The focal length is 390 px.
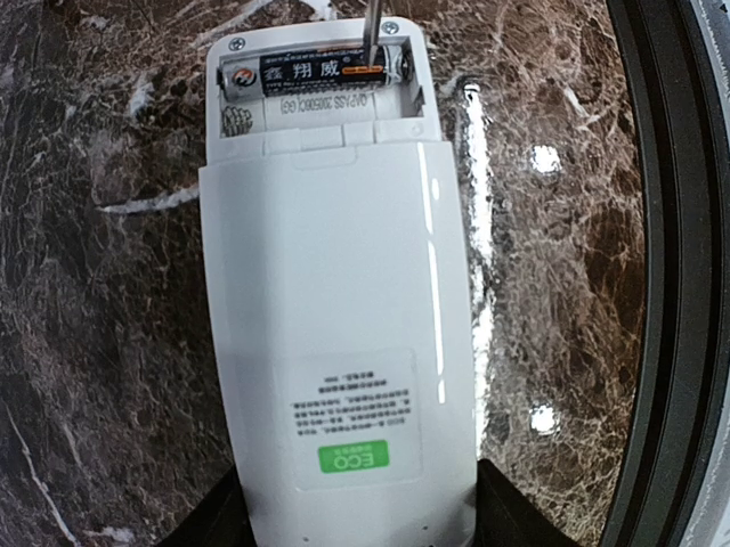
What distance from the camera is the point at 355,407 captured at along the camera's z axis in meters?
0.075

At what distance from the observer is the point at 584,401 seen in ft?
0.361

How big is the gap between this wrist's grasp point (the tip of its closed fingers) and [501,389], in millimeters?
49

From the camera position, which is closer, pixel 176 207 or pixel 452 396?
pixel 452 396

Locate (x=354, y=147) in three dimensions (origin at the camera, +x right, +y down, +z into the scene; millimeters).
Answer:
(0, -25, 74)

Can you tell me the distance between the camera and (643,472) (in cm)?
11.2

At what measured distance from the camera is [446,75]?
4.16 inches

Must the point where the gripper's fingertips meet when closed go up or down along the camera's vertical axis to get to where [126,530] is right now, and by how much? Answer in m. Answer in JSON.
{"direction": "down", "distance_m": 0.045}

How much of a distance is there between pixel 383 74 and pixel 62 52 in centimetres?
12.7

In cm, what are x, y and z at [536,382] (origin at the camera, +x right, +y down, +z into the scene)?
(5.6, 3.3, 11.0)

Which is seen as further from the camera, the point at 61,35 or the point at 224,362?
the point at 61,35

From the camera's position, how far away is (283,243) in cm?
7.3

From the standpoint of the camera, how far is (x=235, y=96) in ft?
0.267

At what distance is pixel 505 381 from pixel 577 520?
7.3 cm

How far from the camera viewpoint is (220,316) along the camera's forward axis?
7.4 cm

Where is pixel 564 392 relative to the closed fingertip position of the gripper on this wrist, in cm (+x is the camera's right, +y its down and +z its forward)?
(6.5, -1.6, 1.7)

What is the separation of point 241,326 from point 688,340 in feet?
0.502

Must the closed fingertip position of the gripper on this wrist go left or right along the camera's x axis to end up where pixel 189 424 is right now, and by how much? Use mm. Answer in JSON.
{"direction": "left", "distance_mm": 54}

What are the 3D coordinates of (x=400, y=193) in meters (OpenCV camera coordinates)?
(0.009, -0.016, 0.074)

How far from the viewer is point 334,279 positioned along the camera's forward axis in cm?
7.4

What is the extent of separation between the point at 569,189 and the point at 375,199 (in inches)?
2.83

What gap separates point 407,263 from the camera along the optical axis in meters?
0.074

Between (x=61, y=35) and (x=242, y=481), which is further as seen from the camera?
(x=61, y=35)

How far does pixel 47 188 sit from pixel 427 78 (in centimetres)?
12.8
